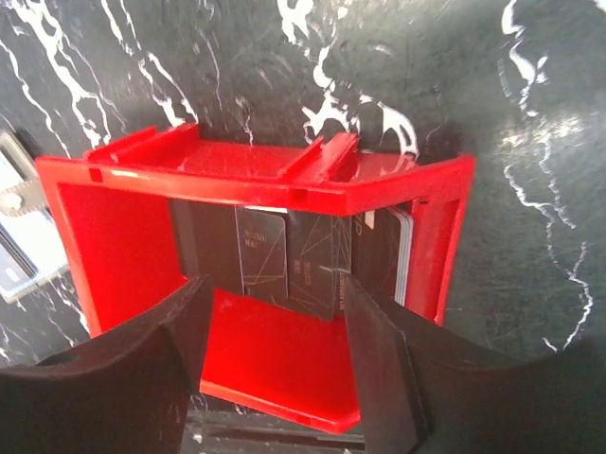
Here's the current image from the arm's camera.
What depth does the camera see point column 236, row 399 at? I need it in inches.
7.8 inches
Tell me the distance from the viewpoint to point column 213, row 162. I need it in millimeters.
193 millimeters
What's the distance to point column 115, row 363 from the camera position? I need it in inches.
2.7 inches
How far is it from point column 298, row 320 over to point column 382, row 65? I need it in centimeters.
14.4 centimeters
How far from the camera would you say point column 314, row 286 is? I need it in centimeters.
23.2 centimeters
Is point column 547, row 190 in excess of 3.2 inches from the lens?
yes
